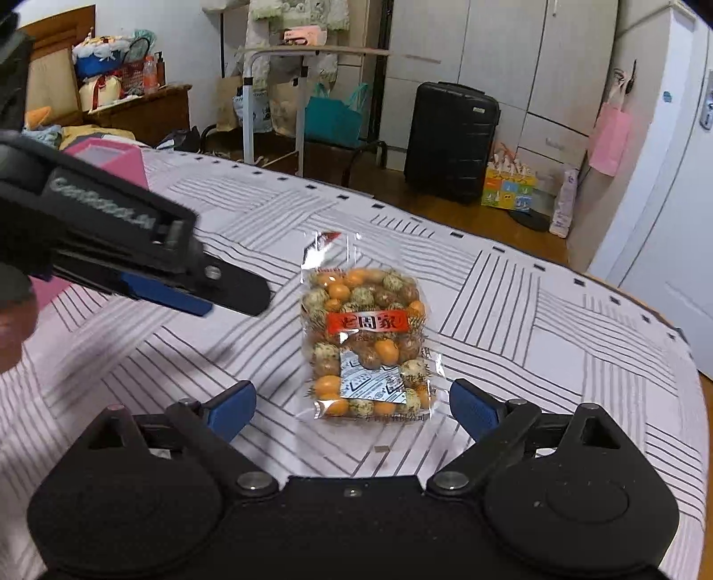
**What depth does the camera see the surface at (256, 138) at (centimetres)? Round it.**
160 cm

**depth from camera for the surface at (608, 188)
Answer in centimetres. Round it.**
89 cm

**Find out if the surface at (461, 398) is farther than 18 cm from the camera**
no

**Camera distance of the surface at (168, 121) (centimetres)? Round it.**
106 cm

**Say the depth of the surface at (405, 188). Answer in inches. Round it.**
60 in

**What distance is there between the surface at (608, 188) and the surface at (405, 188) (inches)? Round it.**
37 in

